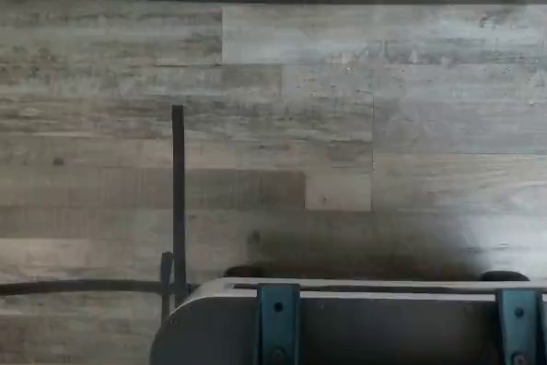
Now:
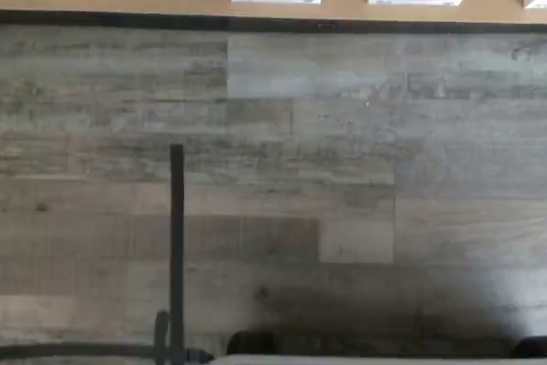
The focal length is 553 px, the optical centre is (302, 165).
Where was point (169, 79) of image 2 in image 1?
[170, 47]
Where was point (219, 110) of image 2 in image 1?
[215, 74]
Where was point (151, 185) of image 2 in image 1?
[155, 142]
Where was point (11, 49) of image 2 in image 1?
[28, 19]
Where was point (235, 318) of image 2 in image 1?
[231, 259]
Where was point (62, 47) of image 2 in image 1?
[73, 17]
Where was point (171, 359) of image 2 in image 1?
[175, 294]
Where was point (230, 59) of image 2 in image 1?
[224, 28]
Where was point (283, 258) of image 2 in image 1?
[273, 207]
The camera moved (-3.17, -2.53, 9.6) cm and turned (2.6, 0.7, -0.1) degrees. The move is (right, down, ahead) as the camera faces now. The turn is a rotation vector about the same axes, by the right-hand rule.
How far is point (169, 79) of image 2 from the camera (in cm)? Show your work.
In image 1: (170, 47)
Lens distortion: small
Without the rotation = (170, 47) rotated by (-2.6, -0.7, 0.1) degrees = (164, 72)
Parallax in y = 72 - 79 = -7 px, too small to triangulate
Depth ≈ 82.0 cm
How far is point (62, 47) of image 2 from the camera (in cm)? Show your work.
In image 1: (73, 17)
Lens distortion: small
Without the rotation = (73, 17) rotated by (-2.6, -0.7, 0.1) degrees = (68, 43)
Parallax in x = 68 - 62 = 6 px, too small to triangulate
Depth ≈ 82.7 cm
